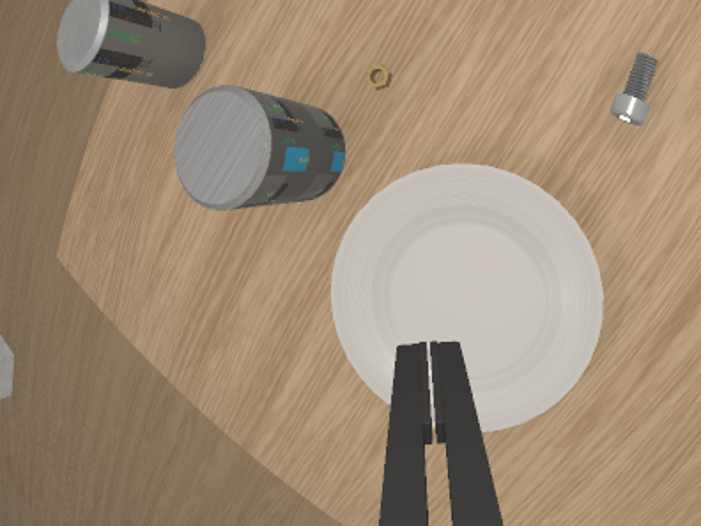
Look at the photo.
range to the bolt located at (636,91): 25.5cm
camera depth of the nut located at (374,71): 33.5cm
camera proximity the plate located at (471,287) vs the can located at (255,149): the can
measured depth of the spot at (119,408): 153.6cm
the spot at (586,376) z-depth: 31.4cm
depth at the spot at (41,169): 152.6cm
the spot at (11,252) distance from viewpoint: 169.9cm
